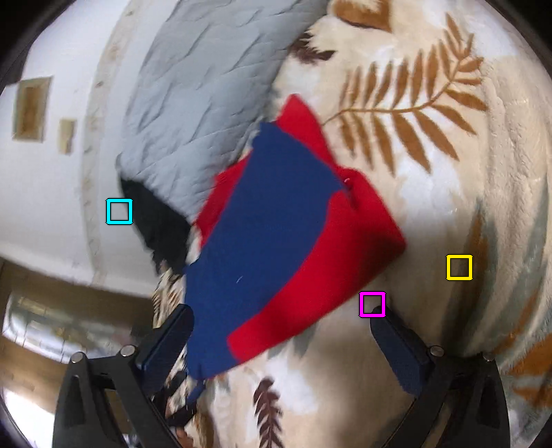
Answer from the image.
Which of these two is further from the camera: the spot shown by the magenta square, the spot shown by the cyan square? The spot shown by the cyan square.
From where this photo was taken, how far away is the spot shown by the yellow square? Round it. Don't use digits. Seven centimetres.
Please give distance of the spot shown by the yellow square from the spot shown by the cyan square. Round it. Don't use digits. One hundred eighteen centimetres.
